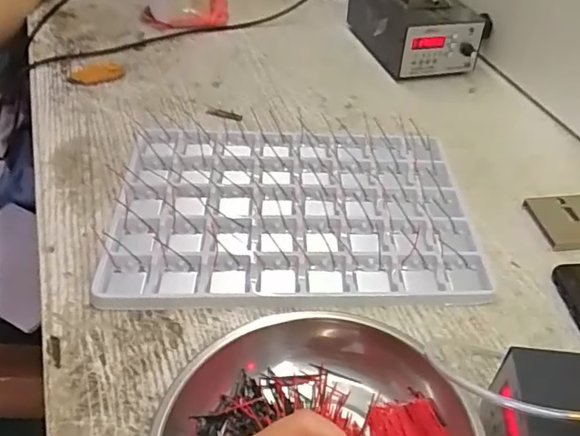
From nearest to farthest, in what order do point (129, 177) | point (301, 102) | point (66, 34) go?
point (129, 177) < point (301, 102) < point (66, 34)

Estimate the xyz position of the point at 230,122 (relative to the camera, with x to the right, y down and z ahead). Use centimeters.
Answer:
(-6.1, -9.8, 59.9)

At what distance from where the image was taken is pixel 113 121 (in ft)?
1.959

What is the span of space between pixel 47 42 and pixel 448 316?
608mm

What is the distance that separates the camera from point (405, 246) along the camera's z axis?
0.444 metres

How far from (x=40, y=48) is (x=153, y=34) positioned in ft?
0.452

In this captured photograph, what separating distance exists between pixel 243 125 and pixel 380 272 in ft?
0.815

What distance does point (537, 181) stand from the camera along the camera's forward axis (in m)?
0.526

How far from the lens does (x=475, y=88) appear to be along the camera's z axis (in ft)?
2.240

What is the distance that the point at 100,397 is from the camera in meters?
0.346

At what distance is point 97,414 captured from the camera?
33.7 cm

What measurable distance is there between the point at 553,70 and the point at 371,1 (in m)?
0.263

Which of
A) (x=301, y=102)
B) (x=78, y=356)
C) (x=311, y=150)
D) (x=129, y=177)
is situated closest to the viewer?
(x=78, y=356)

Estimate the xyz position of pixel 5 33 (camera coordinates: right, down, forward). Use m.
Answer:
(-0.374, -0.239, 0.786)

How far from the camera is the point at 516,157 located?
0.557m

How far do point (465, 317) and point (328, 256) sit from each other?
12.0 cm

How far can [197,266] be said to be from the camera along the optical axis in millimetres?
433

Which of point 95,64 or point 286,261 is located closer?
point 286,261

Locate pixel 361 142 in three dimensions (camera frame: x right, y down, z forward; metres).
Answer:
(0.078, -0.075, 0.569)

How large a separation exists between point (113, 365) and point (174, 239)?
0.426 feet

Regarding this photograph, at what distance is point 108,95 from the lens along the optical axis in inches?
25.29

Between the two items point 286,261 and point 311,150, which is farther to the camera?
point 311,150

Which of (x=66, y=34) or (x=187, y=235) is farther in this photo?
(x=66, y=34)
